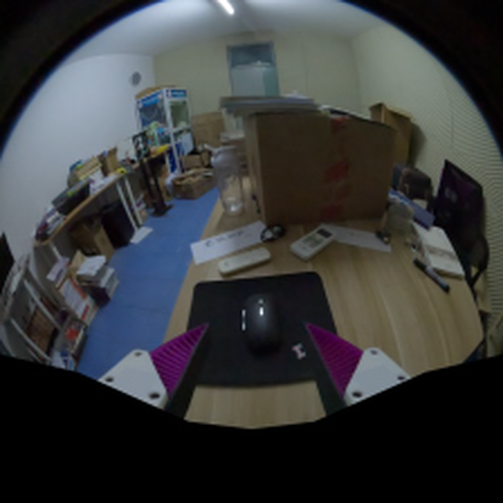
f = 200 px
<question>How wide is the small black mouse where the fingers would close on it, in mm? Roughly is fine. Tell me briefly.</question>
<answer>Side to side, the width of the small black mouse is about 55mm.</answer>
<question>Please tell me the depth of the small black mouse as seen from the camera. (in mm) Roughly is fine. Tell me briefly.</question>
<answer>The z-distance from the camera to the small black mouse is 287mm.</answer>
